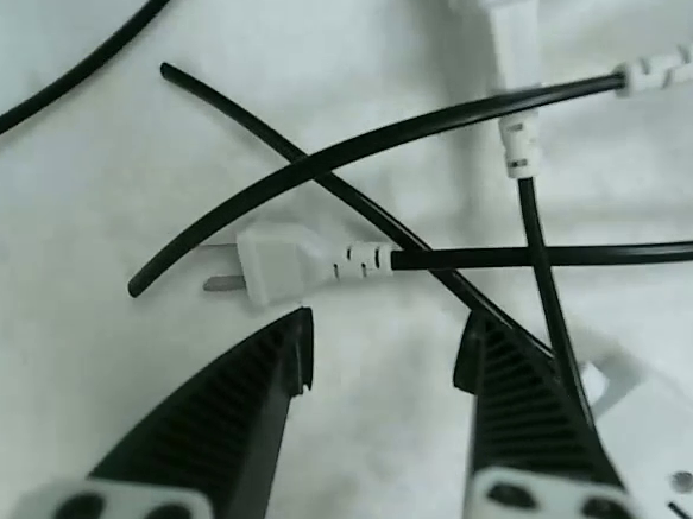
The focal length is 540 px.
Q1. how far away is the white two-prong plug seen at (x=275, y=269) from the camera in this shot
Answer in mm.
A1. The range from the camera to the white two-prong plug seen at (x=275, y=269) is 147 mm.

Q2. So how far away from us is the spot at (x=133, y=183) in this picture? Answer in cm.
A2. In camera coordinates, the spot at (x=133, y=183) has a depth of 16.1 cm.

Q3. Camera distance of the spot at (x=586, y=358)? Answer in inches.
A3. In camera coordinates, the spot at (x=586, y=358) has a depth of 5.7 in.

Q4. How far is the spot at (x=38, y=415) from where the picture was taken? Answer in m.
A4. The camera sees the spot at (x=38, y=415) at a depth of 0.187 m.

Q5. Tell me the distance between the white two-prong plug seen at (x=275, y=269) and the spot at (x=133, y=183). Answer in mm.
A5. A straight line from the white two-prong plug seen at (x=275, y=269) to the spot at (x=133, y=183) would be 53 mm long.

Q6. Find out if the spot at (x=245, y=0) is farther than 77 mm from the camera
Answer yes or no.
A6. yes

